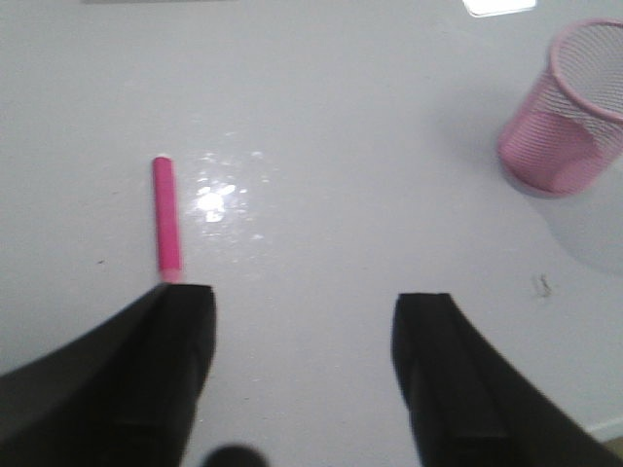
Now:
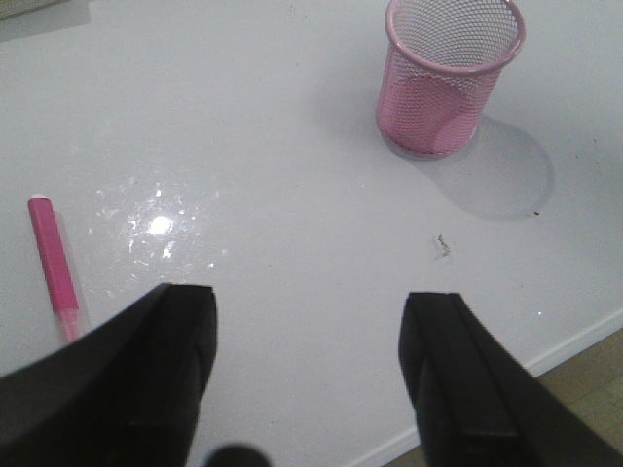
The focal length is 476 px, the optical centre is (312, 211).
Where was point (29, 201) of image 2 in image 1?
[154, 159]
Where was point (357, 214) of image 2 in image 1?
[460, 236]
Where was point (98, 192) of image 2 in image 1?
[214, 163]
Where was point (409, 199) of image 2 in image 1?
[516, 233]
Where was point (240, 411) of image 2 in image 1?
[317, 402]
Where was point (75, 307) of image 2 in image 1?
[177, 268]
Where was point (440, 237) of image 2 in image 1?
[543, 277]
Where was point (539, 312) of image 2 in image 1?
out of view
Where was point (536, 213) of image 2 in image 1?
out of view
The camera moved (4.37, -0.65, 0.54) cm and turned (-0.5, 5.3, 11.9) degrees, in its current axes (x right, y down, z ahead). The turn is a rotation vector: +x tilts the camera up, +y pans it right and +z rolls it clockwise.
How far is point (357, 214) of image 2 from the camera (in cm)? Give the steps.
Same point in image 1: (460, 236)
Lens distortion: small
With the camera's turn undone = (460, 236) rotated by (0.5, -5.3, -11.9) degrees = (415, 206)
Parallax in x = 415 − 357 = 58 px
Pixels from centre = 415 − 312 = 103 px
Depth = (focal length × move right − pixels from centre × move ahead) / parallax = (476 × 4.37 − 103 × 0.54) / 58 = (2080.12 − 55.62) / 58 = 2024.5 / 58 = 34.9 cm
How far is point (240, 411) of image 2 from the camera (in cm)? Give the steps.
Same point in image 1: (317, 402)
Lens distortion: small
With the camera's turn undone = (317, 402) rotated by (0.5, -5.3, -11.9) degrees = (312, 397)
Parallax in x = 312 − 240 = 72 px
Pixels from centre = 312 − 312 = 0 px
Depth = (focal length × move right − pixels from centre × move ahead) / parallax = (476 × 4.37 − 0 × 0.54) / 72 = (2080.12 − 0) / 72 = 2080.12 / 72 = 28.9 cm
